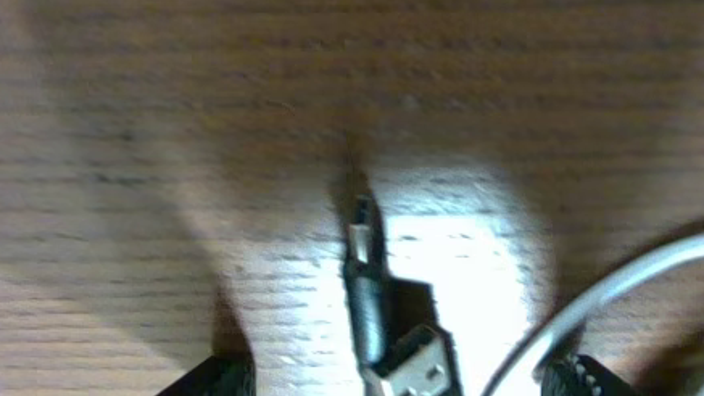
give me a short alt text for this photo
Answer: a blurry close-up of a wood-grain surface with a small dark object with a metallic tip, a silvery piece with holes in it and a pale cable.
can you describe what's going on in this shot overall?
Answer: it's a blurry close view of a brown wood-grain surface with a strong patch of glare near the bottom middle. a slim dark piece with a shiny tip sits next to a silvery piece with small holes, and a whitish cable curves in from the right. dark gripper tips show at the bottom edge.
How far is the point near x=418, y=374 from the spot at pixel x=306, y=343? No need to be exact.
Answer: Estimated: 2 cm.
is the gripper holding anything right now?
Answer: it doesn't look like it, since the dark tips at the bottom are spread apart with the small objects lying between them.
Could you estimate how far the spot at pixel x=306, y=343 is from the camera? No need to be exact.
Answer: It's about 9 cm away.
